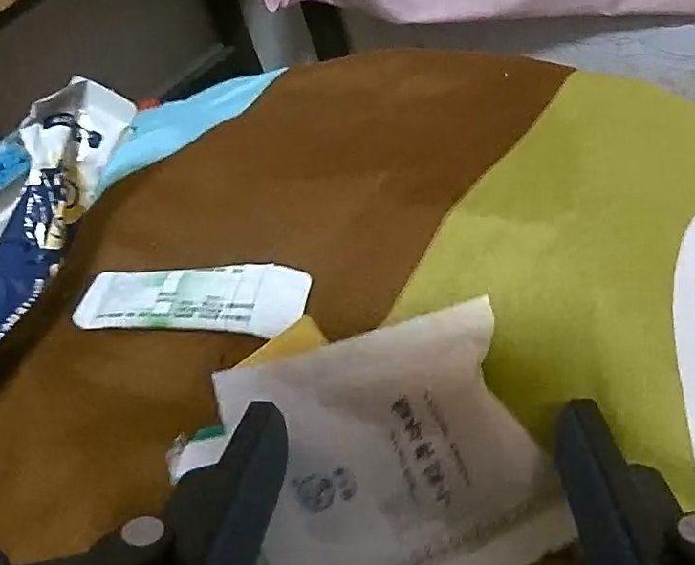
Q: Checking: how far is the point at <583, 350> from my camera right now? (Unit: cm)
A: 11.7 cm.
Q: farther from camera: the point at <112, 63> than the point at <687, 267>? Return a boolean.
A: True
Q: Is the point at <435, 95> further back in the scene than the point at <423, 562>? Return a boolean.
A: True
